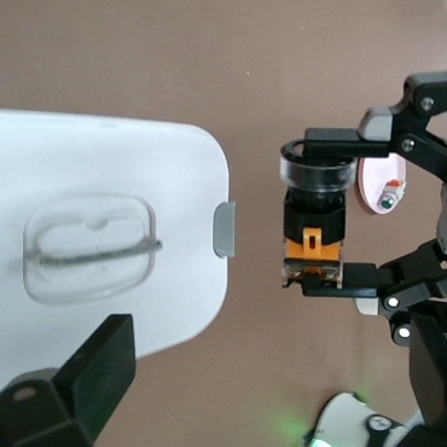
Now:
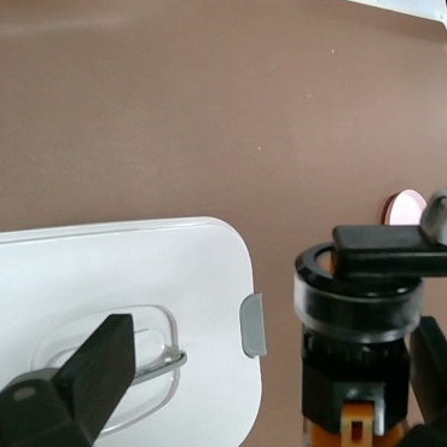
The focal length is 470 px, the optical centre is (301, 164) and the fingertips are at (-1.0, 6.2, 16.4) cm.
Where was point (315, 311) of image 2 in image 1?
[292, 175]
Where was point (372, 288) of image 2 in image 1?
[325, 162]
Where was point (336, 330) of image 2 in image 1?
[303, 185]
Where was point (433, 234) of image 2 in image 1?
[361, 133]
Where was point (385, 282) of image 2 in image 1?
[333, 159]
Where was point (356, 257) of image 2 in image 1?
[316, 145]
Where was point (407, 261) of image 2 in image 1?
[345, 147]
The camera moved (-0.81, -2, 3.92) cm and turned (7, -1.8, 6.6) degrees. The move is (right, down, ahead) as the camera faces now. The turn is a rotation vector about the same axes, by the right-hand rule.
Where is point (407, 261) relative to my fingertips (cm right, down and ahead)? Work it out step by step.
Same point in image 1: (345, 147)
Lens distortion: small
With the camera's turn undone = (345, 147) rotated by (-7, 1.8, -6.6) degrees = (361, 199)
Parallax in y = 199 - 261 = -62 px
Pixels from centre = 199 - 164 = 35 px
Depth = (focal length * move down - pixels from centre * move ahead) / parallax = (470 * (-2) - 35 * 3.92) / (-62) = (-940 - 137.2) / (-62) = -1077.2 / (-62) = 17.4 cm
Right of the camera = (x - centre x) * depth / focal length = (407 - 301) * 17.4 / 470 = 3.9 cm
Down from the camera = (y - centre y) * depth / focal length = (261 - 164) * 17.4 / 470 = 3.6 cm
From the fingertips = (right, down, depth) - fingertips = (3.9, 3.6, 17.4) - (-1.0, 6.2, 16.4) = (4.9, -2.6, 1.0) cm
Would the fingertips close on that exact spot? no
